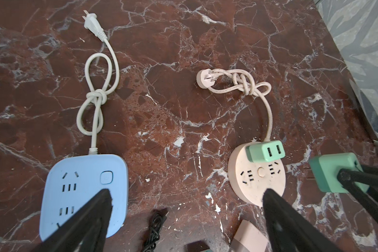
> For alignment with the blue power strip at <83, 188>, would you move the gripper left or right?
left
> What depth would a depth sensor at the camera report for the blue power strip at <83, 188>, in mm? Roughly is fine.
213 mm
